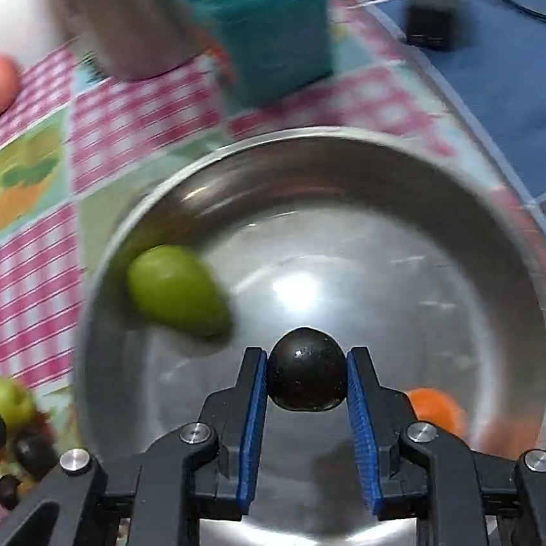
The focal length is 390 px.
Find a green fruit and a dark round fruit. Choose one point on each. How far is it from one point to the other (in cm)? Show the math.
Green fruit: at (170, 284), depth ≈ 17.8 cm
Dark round fruit: at (305, 363), depth ≈ 11.0 cm
Difference in the image plane ≈ 6.5 cm
Depth difference = 17.8 - 11.0 = 6.8 cm
Total distance = √(difference in the image plane² + depth difference²) = √(6.5² + 6.8²) = 9.4 cm
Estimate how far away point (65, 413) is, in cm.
19.4
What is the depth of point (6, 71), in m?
0.292
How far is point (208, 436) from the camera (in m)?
0.074
